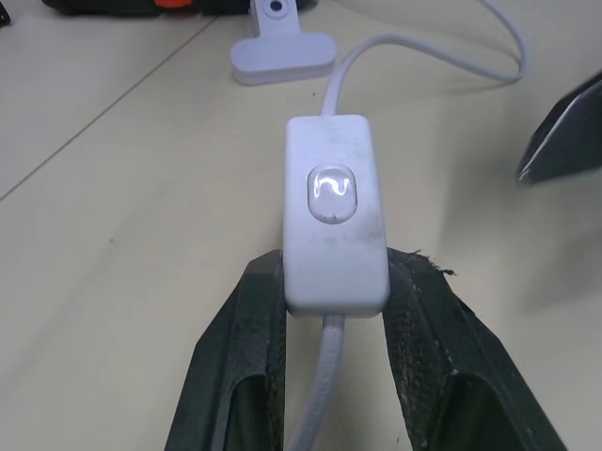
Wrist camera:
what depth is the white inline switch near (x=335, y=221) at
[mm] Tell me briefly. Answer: Close to 85 mm.
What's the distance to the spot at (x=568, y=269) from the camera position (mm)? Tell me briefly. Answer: That's 165 mm.
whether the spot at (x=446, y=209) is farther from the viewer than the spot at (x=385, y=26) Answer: No.
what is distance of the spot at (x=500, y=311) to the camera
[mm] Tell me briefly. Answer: Somewhere near 153 mm.
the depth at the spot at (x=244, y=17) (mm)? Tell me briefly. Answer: 313 mm, roughly.
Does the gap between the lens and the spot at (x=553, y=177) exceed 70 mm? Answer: Yes.
